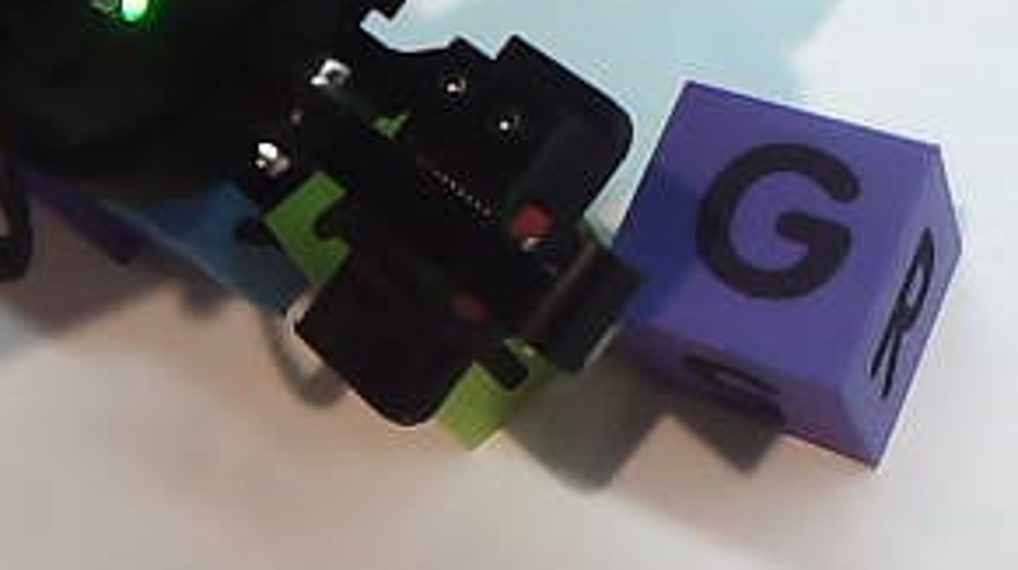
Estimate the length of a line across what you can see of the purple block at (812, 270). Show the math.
Physical span ≈ 6.2 cm
Endpoints: (635, 201), (932, 317)
Apparent span = √((932 − 635)² + (317 − 201)²) = 319 px
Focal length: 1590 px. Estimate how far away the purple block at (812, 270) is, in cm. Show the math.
Depth = focal length × physical span / apparent span = 1590 × 6.2 / 319 = 30.9 cm
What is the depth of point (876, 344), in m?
0.289
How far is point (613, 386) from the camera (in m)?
0.345
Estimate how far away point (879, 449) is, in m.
0.312
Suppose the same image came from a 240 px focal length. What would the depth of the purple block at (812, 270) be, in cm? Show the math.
Depth = focal length × physical span / apparent span = 240 × 6.2 / 319 = 4.7 cm
